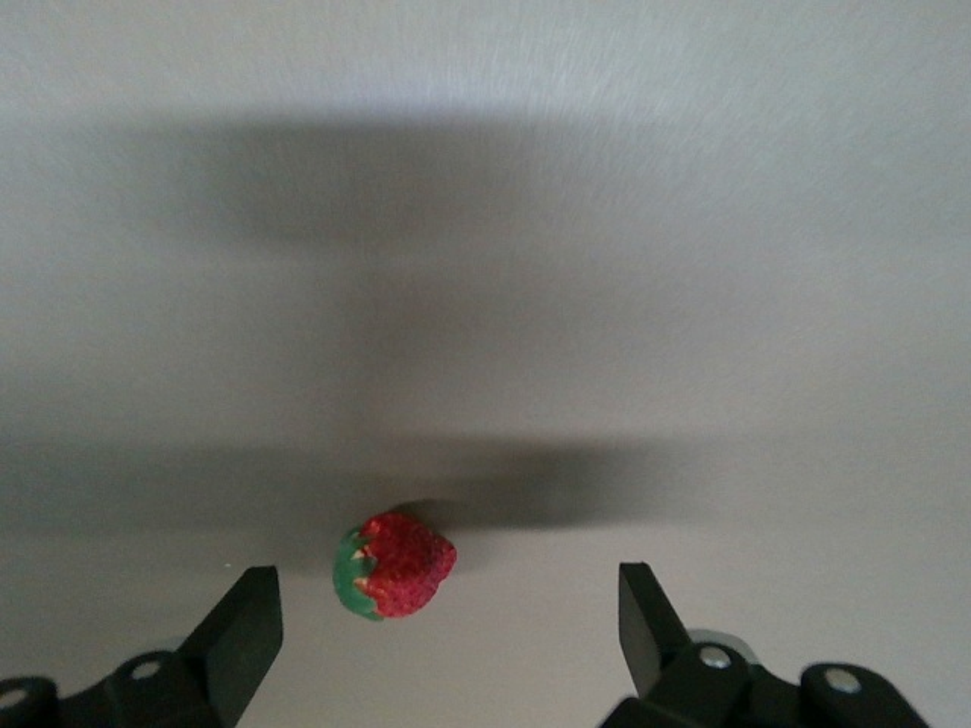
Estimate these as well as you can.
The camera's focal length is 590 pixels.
Compared with the fingertips, the small red green-topped strawberry at (392, 564) sits off to the side by 0.7 inches left.
The forward distance from the fingertips along the approach axis to the small red green-topped strawberry at (392, 564) is 0.4 inches.
